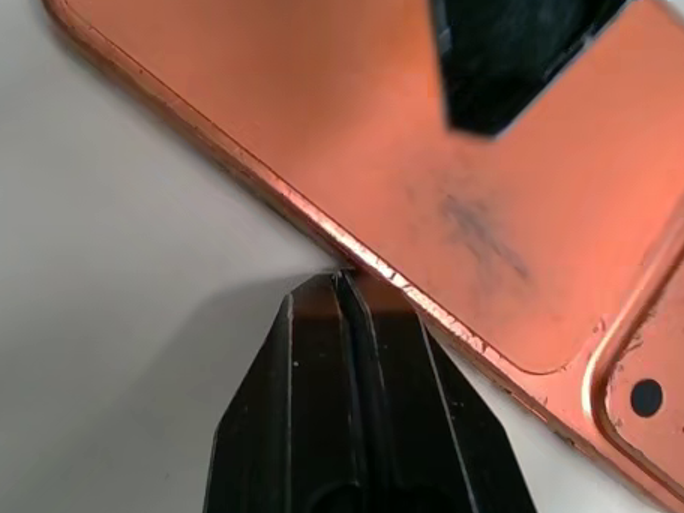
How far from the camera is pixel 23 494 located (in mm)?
83

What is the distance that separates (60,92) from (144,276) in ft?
0.11

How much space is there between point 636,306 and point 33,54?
0.393 feet

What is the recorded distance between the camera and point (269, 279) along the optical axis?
102mm

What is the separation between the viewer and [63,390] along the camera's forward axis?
0.286ft

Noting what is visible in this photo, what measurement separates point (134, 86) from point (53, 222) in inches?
0.99

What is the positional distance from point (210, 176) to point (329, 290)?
3.3cm

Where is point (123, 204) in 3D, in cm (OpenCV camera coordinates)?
(-3.6, -0.9, 9.6)

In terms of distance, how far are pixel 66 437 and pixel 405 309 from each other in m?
0.05

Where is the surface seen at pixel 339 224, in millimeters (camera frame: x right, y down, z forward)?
(0, -5, 99)

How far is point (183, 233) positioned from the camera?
0.10m

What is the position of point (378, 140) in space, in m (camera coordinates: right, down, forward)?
(0.006, -0.020, 0.102)

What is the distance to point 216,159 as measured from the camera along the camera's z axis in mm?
100

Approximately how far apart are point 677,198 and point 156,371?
11.2 centimetres

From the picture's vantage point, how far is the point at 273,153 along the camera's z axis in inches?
3.70

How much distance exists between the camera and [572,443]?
0.390 feet

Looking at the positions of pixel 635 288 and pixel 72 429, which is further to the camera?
pixel 635 288

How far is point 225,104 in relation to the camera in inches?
3.64

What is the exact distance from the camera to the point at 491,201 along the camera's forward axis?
11.2 centimetres

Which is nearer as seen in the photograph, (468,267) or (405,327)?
(405,327)
